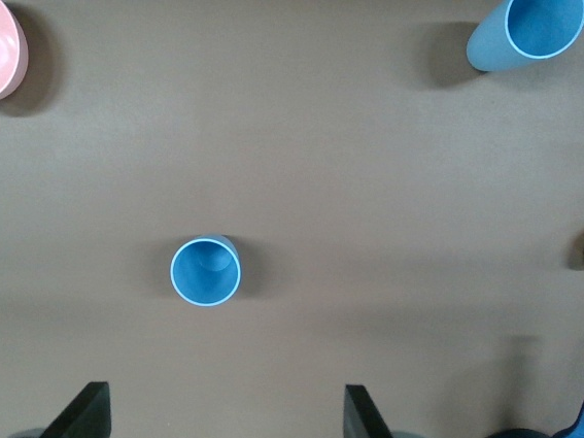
- How far off is the cup near (x=205, y=268) from the hand's fingertips (cm)? A rough figure will do. Don't use digits.
- thirty-nine centimetres
